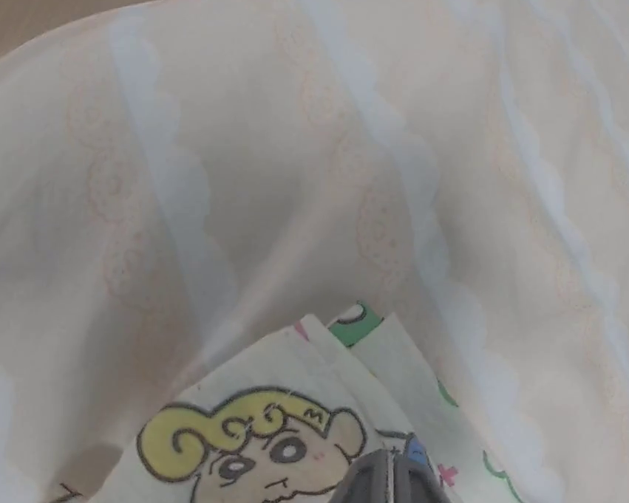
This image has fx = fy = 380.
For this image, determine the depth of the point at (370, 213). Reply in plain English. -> The point at (370, 213) lies at roughly 0.131 m from the camera.
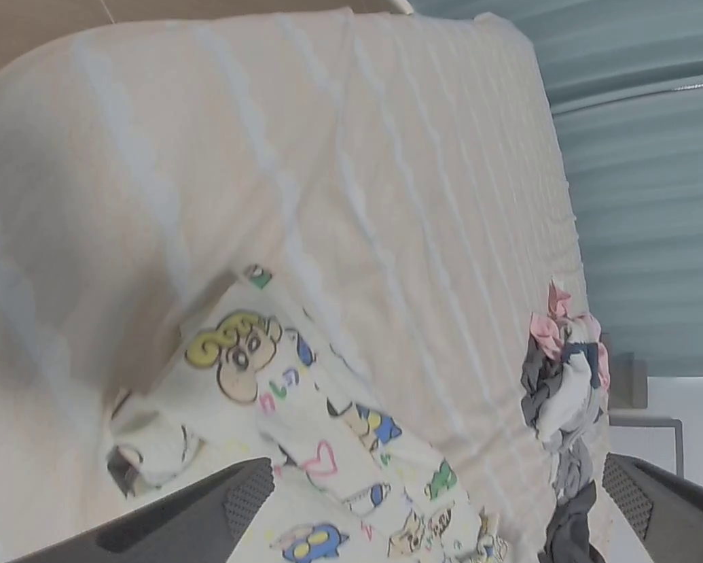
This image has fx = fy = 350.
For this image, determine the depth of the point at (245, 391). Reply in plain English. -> The point at (245, 391) lies at roughly 0.162 m from the camera.
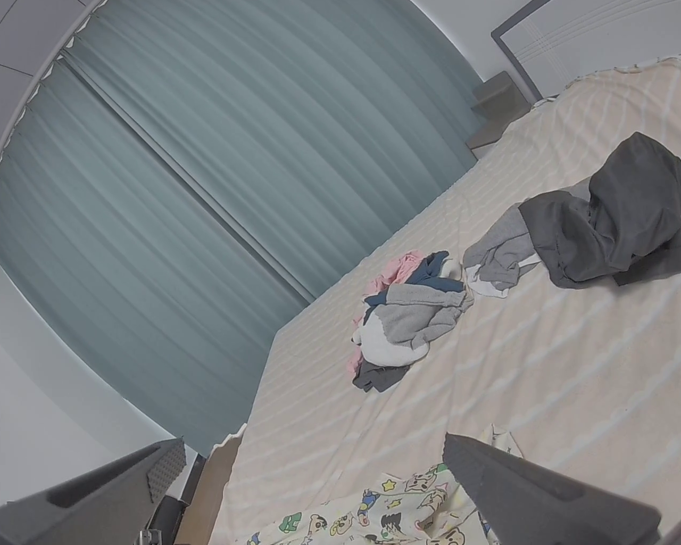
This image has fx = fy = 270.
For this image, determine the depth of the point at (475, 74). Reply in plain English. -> The point at (475, 74) lies at roughly 1.477 m from the camera.
